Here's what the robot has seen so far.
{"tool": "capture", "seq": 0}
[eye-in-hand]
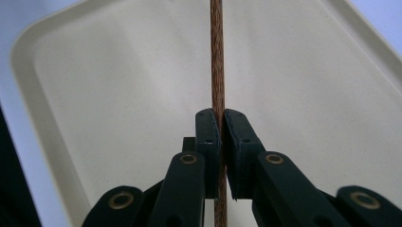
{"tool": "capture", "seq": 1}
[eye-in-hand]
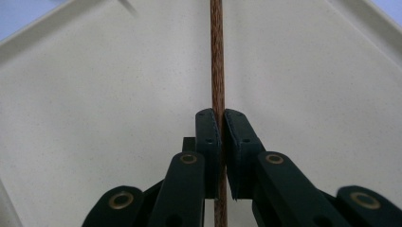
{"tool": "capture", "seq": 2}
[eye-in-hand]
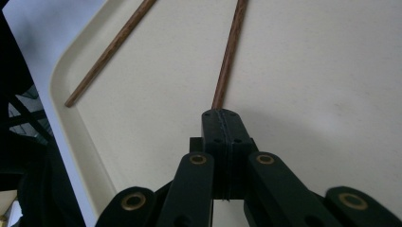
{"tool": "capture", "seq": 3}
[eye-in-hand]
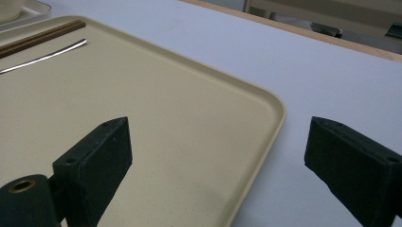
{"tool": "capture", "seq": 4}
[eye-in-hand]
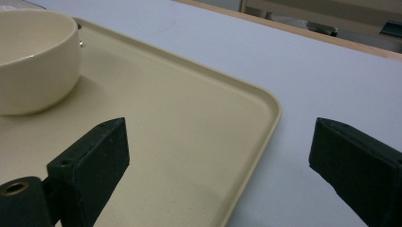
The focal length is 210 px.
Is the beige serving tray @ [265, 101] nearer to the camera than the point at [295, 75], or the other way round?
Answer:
the beige serving tray @ [265, 101]
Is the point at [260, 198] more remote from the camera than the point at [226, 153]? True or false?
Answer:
false
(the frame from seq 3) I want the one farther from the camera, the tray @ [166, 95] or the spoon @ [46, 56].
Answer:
the spoon
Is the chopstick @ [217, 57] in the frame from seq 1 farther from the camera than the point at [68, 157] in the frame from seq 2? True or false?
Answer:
false
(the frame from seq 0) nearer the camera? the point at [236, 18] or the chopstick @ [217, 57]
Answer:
the chopstick @ [217, 57]
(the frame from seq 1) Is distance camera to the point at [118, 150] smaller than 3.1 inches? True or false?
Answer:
false
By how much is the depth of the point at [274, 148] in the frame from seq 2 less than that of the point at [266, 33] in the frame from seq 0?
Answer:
3.0 inches
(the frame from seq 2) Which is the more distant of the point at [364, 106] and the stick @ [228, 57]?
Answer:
the stick @ [228, 57]
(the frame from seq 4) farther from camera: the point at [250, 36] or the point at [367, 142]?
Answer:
the point at [250, 36]
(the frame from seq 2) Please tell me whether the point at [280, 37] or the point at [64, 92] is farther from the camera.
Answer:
the point at [64, 92]
